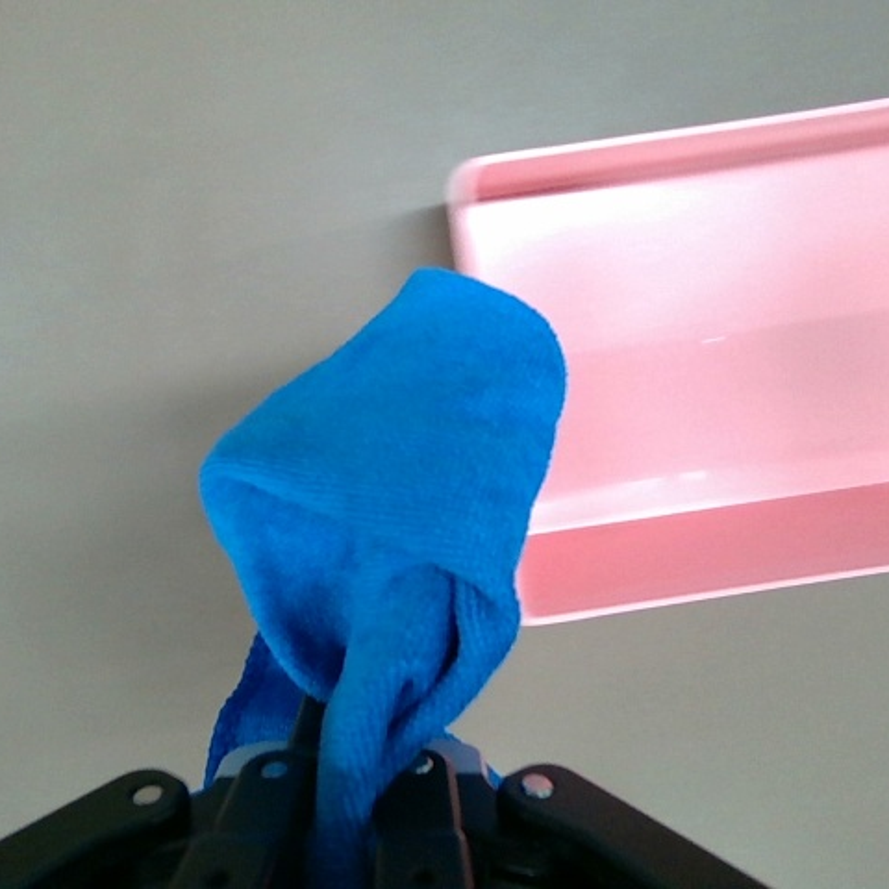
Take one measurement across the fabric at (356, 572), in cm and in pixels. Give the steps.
True span ≈ 5.7 cm
Edge pixels: (224, 547), (517, 604)
Span in the image = √((517 − 224)² + (604 − 547)²) = 298 px
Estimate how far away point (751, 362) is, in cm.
45.0
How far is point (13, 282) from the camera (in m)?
0.42
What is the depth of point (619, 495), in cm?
47.1
